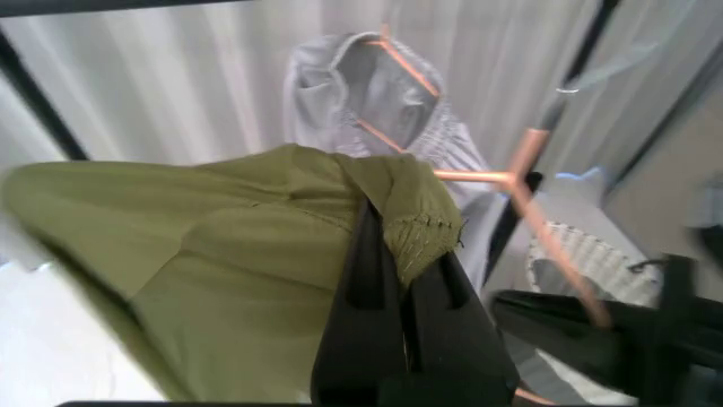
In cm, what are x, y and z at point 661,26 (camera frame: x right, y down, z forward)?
(103.3, -62.4, 124.2)

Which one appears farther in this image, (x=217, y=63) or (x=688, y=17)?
(x=688, y=17)

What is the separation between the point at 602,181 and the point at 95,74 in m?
2.11

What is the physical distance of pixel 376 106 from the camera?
0.52 meters

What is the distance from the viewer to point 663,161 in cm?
143.3

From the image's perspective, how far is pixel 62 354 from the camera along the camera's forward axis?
1.20 metres

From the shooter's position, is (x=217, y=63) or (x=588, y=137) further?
(x=588, y=137)

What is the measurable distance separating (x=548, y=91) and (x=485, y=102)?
0.812 feet

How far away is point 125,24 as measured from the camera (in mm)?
882

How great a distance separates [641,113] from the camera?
5.135ft

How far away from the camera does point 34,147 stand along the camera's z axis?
108.3 centimetres

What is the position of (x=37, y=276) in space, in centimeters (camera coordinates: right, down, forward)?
(-123.3, 26.1, 138.3)

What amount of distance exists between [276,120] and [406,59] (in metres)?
0.81

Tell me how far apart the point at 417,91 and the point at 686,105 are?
1516 millimetres

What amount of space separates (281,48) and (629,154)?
1.69m

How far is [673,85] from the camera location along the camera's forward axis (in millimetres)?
1470

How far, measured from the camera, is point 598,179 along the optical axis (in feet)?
6.00

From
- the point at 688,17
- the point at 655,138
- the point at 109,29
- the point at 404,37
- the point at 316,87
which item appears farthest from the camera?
the point at 655,138

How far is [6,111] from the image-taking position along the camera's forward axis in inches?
38.70

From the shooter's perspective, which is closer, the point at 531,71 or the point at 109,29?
the point at 109,29

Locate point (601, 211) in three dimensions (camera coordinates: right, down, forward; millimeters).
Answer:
(1120, 19, 1691)

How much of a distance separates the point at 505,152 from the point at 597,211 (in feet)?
1.79

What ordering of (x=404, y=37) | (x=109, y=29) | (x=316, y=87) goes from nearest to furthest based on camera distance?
(x=316, y=87)
(x=109, y=29)
(x=404, y=37)
